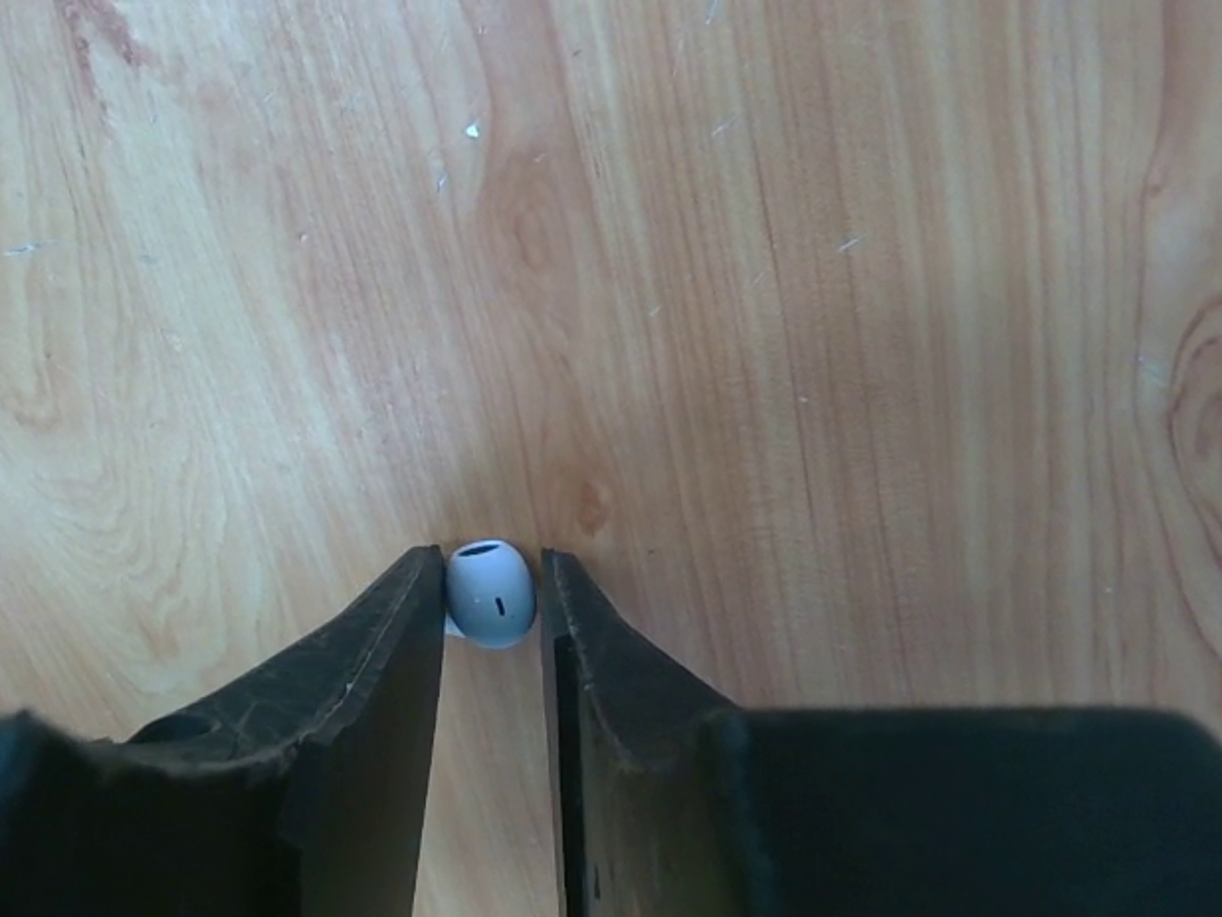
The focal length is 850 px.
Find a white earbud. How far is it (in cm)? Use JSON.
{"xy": [488, 579], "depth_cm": 14.6}
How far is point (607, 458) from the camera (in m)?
0.144
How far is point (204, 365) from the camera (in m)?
0.148
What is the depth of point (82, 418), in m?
0.154
